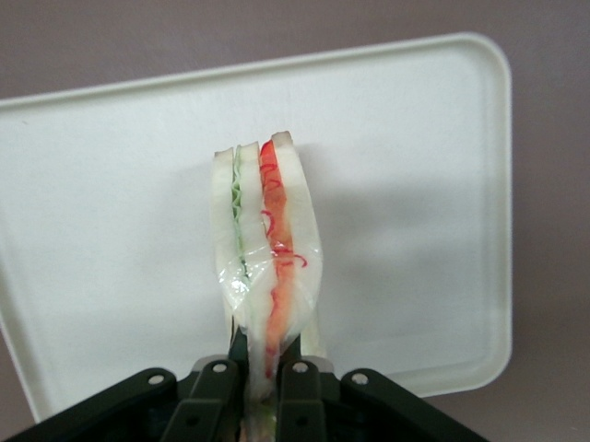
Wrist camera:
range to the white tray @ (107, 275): 10.4 in
